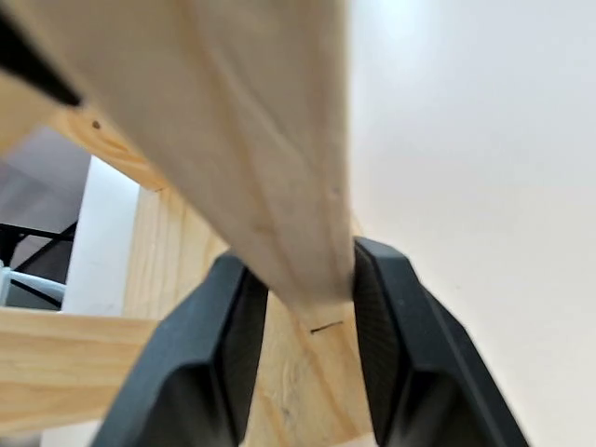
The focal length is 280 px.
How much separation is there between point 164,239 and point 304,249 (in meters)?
0.198

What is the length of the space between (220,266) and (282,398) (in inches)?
3.47

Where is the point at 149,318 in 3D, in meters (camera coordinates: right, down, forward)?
(-0.106, 0.057, 0.195)

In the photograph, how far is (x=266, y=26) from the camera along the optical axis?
36mm

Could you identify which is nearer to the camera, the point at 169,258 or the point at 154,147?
the point at 154,147

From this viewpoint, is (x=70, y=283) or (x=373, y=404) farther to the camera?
(x=70, y=283)

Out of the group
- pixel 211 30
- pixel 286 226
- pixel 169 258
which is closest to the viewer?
pixel 211 30

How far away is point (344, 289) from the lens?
0.084m

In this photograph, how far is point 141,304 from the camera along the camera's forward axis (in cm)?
20.7

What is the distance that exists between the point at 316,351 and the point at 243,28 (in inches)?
4.71

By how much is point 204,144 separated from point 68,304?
29.0 cm

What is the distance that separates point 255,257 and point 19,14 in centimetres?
5.0

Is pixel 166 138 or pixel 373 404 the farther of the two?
pixel 373 404

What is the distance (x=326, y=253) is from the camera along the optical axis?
0.216 ft

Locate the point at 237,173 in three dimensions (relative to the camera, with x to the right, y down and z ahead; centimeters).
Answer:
(-1.2, -1.1, 5.1)

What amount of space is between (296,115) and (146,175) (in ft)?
0.797

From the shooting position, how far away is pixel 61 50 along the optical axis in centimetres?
3.5

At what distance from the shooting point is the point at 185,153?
46 millimetres

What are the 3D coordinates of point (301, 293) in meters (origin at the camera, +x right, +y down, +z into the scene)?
(-0.001, 0.016, 0.078)

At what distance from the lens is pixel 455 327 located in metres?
0.060

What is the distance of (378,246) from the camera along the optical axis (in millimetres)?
78

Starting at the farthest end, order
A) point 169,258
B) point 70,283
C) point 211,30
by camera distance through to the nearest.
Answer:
point 70,283
point 169,258
point 211,30

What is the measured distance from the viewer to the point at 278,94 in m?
0.042
